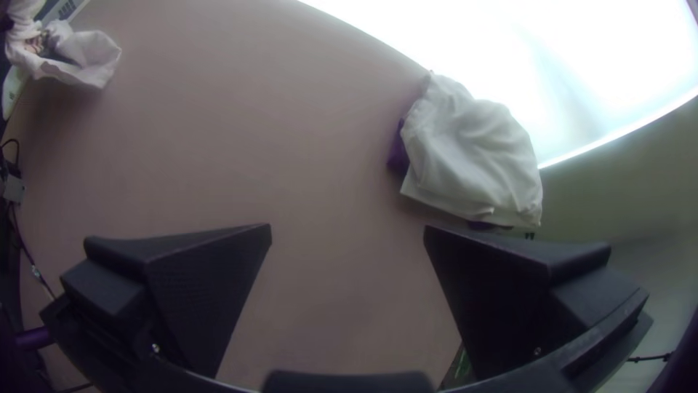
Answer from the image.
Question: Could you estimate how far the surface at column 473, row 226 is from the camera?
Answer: Approximately 39.1cm.

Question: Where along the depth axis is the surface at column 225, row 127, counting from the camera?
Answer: Maybe 32.0cm.

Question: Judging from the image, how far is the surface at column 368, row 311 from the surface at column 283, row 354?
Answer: Just about 13.5cm.

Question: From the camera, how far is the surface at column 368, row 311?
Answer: Close to 30.9cm.

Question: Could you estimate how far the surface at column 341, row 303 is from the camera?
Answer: It's 30.2cm away.

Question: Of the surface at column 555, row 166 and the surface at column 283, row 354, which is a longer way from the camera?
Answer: The surface at column 555, row 166.

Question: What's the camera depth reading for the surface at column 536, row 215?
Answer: Depth: 34.4cm.

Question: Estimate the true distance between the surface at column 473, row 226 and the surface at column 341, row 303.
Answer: Around 25.8cm, point to point.

